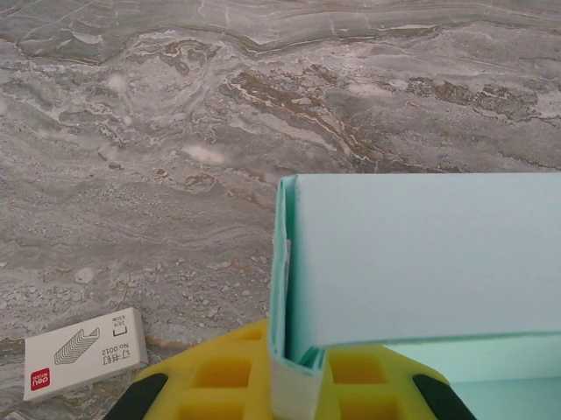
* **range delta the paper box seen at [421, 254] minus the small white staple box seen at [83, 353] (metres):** -0.12
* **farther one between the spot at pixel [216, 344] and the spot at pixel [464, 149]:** spot at pixel [464, 149]
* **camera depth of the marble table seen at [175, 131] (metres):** 0.27
